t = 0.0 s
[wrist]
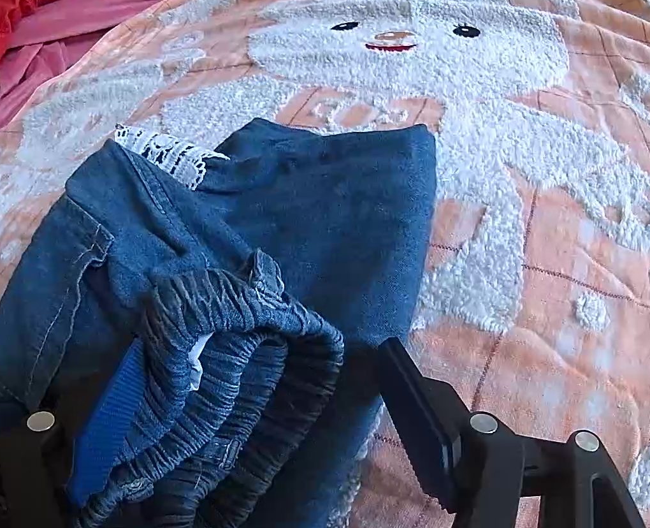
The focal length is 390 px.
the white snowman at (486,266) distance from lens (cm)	14.8
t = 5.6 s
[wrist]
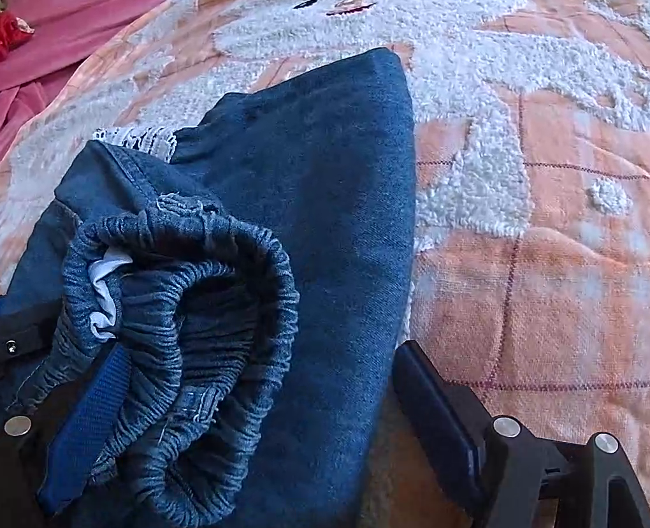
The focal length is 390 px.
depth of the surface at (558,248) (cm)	11.0
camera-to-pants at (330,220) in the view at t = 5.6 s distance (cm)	11.8
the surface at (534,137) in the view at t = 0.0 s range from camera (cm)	19.3
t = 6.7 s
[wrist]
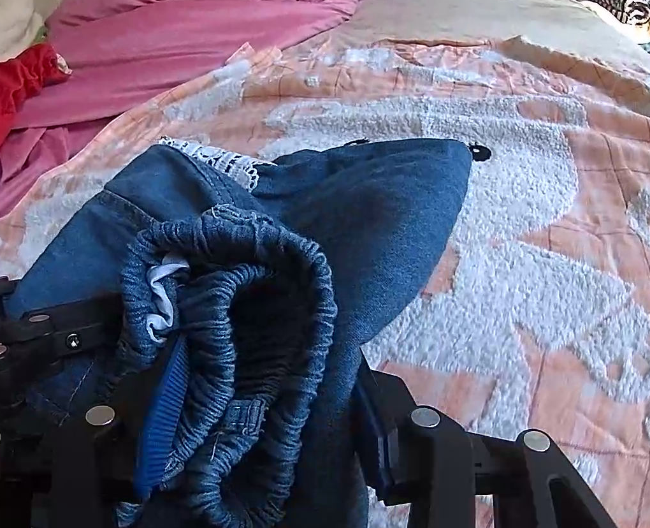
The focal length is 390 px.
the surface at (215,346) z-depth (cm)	9.7
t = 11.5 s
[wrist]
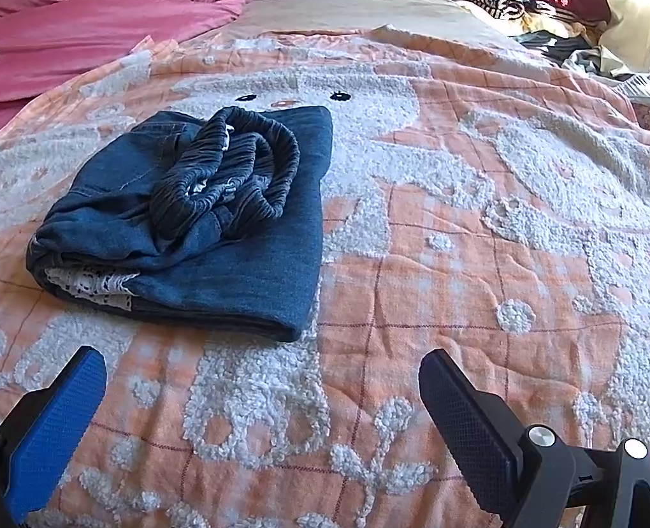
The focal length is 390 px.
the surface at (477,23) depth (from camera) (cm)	89.9
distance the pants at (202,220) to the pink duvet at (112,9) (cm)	79.1
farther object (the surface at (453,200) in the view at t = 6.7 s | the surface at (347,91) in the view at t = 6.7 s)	surface at (347,91) in the view at t = 6.7 s
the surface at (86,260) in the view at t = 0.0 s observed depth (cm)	12.9
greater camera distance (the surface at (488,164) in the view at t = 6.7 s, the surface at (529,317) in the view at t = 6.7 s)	surface at (488,164) in the view at t = 6.7 s
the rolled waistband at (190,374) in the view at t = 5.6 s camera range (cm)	9.9
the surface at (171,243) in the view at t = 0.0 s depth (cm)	13.7
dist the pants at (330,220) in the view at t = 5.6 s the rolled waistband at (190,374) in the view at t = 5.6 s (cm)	6.0
